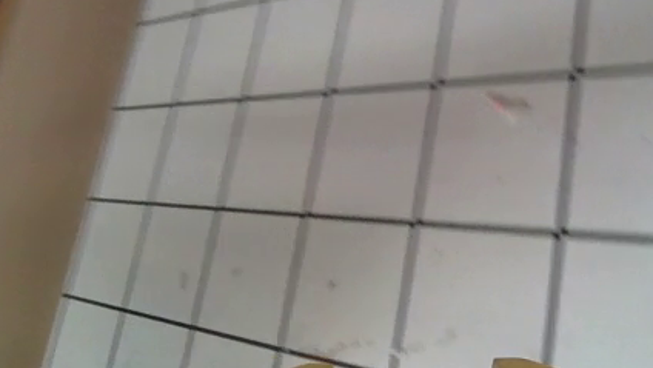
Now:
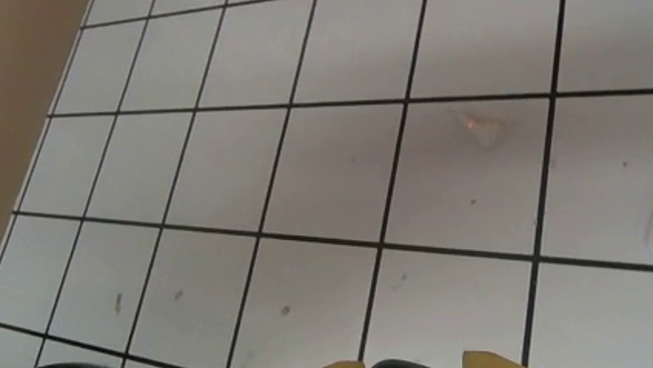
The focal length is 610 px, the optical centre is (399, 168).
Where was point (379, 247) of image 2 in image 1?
[412, 225]
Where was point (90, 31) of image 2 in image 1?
[146, 27]
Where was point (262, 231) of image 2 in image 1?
[306, 212]
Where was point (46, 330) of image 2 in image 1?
[125, 305]
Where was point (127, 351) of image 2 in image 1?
[194, 324]
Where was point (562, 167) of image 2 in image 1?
[584, 143]
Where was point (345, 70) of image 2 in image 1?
[377, 55]
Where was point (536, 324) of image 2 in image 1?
[559, 296]
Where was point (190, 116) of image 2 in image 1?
[238, 105]
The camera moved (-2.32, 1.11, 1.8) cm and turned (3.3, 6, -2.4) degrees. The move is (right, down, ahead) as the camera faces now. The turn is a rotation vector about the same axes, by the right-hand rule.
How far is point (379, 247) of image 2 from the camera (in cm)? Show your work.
In image 1: (412, 225)
Lens distortion: small
With the camera's turn undone = (412, 225) rotated by (-3.3, -6, 2.4) degrees = (345, 260)
Parallax in x = 345 - 379 = -34 px
Pixels from centre = 345 - 399 = -54 px
Depth = (focal length · move right - pixels from centre · move ahead) / parallax = (610 · (-2.32) - (-54) · 1.8) / (-34) = (-1415.2 - (-97.2)) / (-34) = -1318 / (-34) = 38.8 cm
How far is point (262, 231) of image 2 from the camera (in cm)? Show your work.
In image 1: (306, 212)
Lens distortion: small
With the camera's turn undone = (306, 212) rotated by (-3.3, -6, 2.4) degrees = (236, 243)
Parallax in x = 236 - 262 = -26 px
Pixels from centre = 236 - 399 = -163 px
Depth = (focal length · move right - pixels from centre · move ahead) / parallax = (610 · (-2.32) - (-163) · 1.8) / (-26) = (-1415.2 - (-293.4)) / (-26) = -1121.8 / (-26) = 43.1 cm
